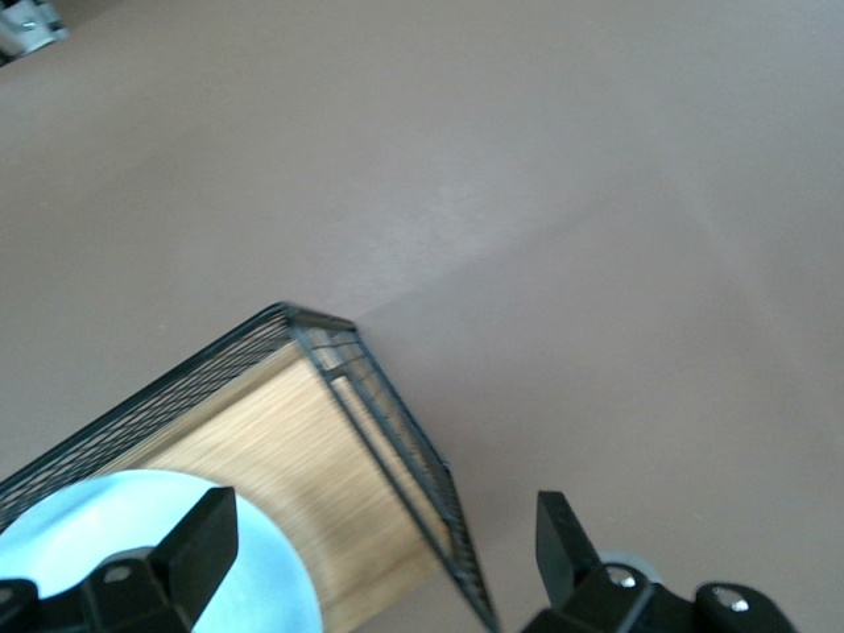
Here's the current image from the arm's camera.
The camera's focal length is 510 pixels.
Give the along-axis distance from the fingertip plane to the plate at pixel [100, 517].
102 mm
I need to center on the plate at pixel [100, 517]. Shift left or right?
left
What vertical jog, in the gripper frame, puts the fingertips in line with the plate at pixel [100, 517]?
down: 59 mm
